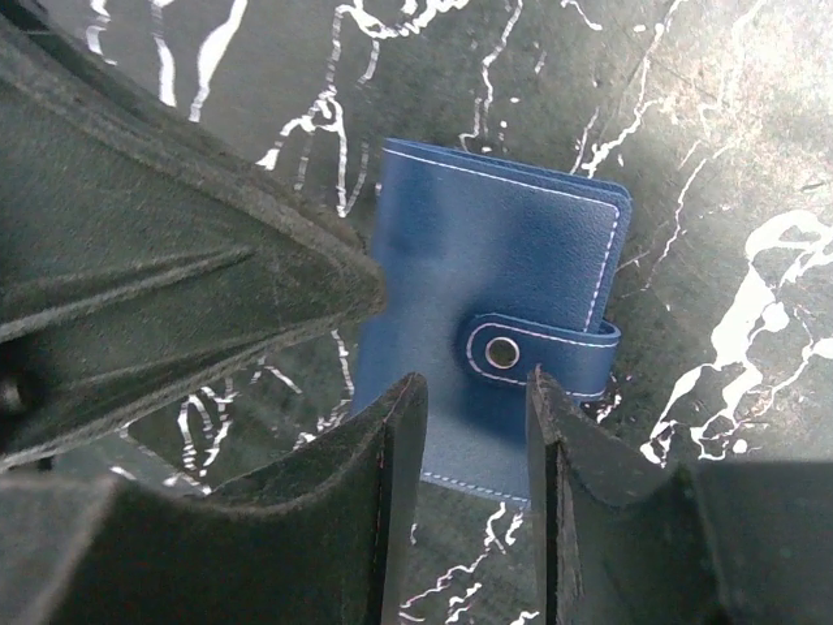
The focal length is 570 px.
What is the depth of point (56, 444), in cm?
9.8
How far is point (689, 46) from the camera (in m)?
0.15
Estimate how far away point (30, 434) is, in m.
0.10
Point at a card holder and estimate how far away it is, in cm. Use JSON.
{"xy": [496, 259], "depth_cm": 16.3}
